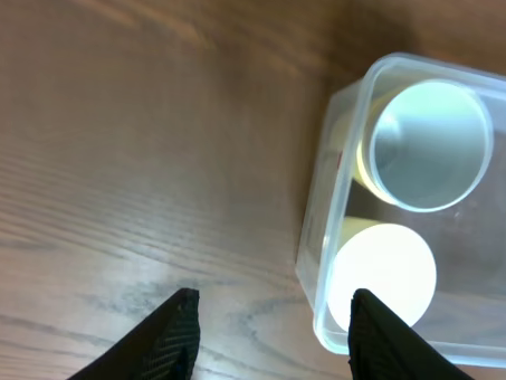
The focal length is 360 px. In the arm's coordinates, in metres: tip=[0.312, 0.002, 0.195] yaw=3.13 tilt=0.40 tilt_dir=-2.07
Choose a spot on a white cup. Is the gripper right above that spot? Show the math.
White cup: at (383, 263)
Spot straight below the gripper: (217, 198)
Gap right in the picture ≈ 0.100 m
Gap up in the picture ≈ -0.032 m
Picture right, in the arm's axes = (cos(yaw), sin(yaw)) = (cos(3.13), sin(3.13)) = (-1.000, 0.012)
Picture up, in the arm's axes = (-sin(yaw), cos(yaw)) = (-0.012, -1.000)
Move = gap right * picture right + gap up * picture up = 0.100 * (-1.000, 0.012) + (-0.032) * (-0.012, -1.000) = (-0.100, 0.033) m
New position = tip + move = (0.312, 0.002) + (-0.100, 0.033) = (0.212, 0.035) m
Distance to move = sqrt((-0.100)^2 + 0.033^2) = 0.105 m
Lined up (within 0.02 m)? 0.105 >= 0.02, so no
